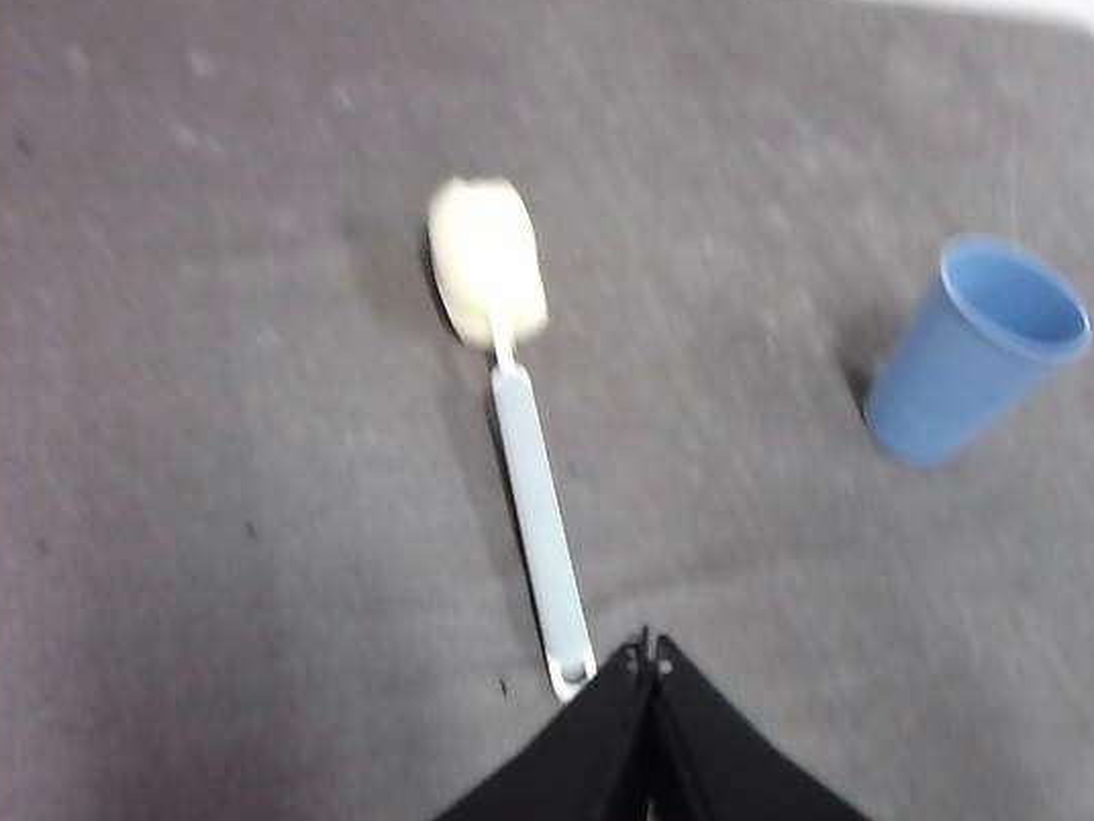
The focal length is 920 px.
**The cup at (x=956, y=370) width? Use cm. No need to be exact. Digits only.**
7

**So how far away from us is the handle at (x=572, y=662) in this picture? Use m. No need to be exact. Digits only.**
0.38

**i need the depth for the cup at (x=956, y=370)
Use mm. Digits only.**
465

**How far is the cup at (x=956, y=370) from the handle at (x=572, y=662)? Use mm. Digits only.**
242

